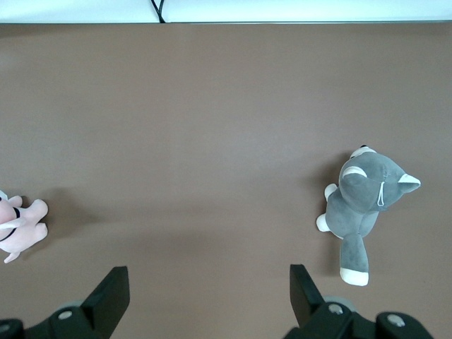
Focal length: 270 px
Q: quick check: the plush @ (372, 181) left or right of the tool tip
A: Right.
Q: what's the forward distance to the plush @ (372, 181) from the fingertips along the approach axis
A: 32.2 centimetres.
